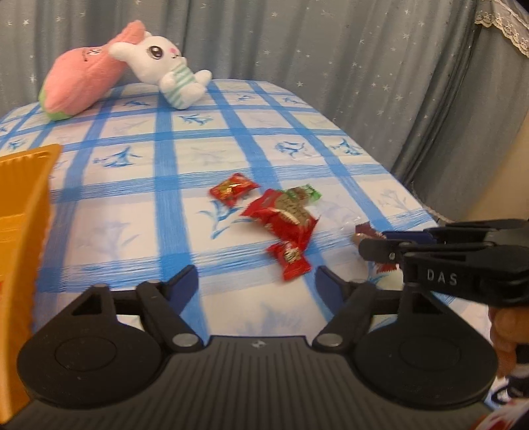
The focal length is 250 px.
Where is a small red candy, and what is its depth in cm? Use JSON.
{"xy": [289, 254], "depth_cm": 20.3}
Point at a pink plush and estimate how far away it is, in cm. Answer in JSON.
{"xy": [81, 75], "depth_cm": 29.5}
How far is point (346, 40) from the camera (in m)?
0.64
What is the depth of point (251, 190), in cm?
27.6
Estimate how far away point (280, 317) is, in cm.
17.4
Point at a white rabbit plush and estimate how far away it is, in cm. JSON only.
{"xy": [155, 60], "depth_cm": 32.2}
